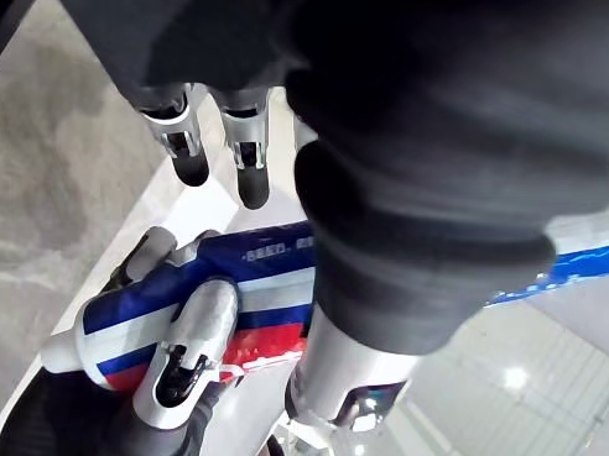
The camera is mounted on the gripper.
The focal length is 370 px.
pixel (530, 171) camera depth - 5.1 cm.
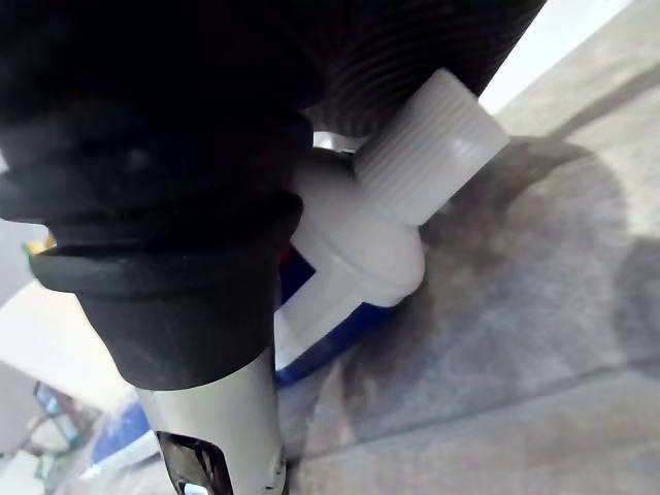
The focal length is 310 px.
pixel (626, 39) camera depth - 13.8 cm.
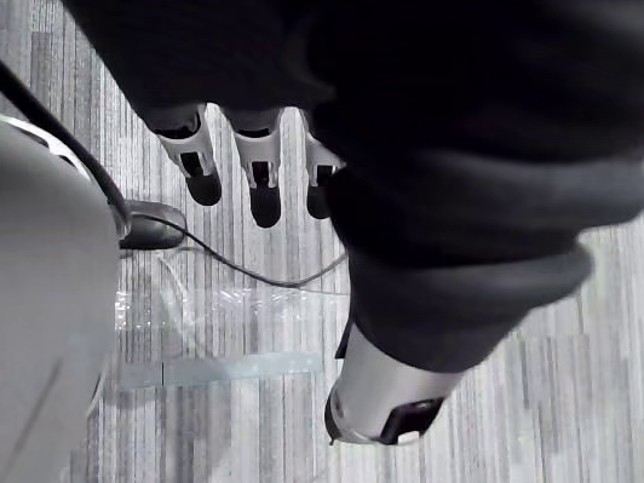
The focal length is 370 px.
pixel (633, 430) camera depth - 88.2 cm.
